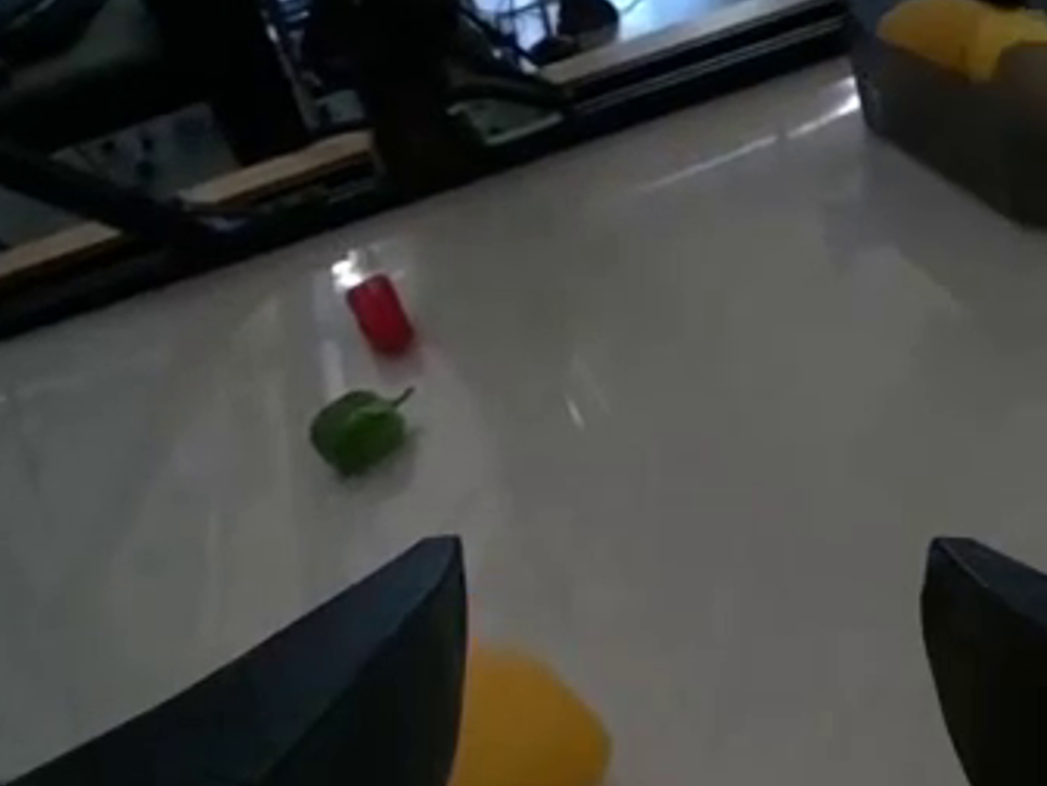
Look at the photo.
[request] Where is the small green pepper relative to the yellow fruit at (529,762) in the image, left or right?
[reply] left
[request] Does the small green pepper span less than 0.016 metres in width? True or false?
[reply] false
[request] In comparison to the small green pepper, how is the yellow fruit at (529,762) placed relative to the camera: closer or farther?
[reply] closer
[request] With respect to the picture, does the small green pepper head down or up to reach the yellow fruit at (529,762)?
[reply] down
